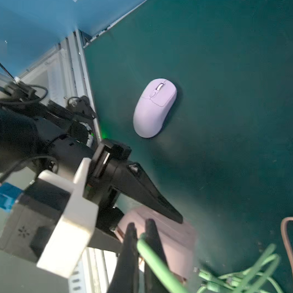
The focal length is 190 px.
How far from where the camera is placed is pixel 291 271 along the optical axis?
0.835 ft

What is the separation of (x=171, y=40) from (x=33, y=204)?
39.3 cm

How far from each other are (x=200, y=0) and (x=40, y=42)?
0.45m

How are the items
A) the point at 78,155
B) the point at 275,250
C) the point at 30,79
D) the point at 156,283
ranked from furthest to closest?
the point at 30,79 > the point at 275,250 > the point at 78,155 > the point at 156,283

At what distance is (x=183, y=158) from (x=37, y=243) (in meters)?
0.26

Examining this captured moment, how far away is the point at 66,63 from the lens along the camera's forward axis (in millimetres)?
498

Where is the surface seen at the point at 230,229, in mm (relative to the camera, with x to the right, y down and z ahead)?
(121, 110, 286)

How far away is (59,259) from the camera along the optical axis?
0.337ft

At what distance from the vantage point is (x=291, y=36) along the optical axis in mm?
301

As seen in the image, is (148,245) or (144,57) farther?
(144,57)

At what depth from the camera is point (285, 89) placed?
0.29m

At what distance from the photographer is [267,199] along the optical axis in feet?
0.91

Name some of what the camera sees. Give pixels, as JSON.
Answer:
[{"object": "green cable", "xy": [156, 264]}]

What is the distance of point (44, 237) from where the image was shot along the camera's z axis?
0.10m

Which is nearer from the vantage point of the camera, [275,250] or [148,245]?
[148,245]

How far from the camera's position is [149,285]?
6.5 centimetres

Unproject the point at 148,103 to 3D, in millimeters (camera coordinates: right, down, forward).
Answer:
(3, -75, 336)

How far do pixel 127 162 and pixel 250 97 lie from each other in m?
0.24
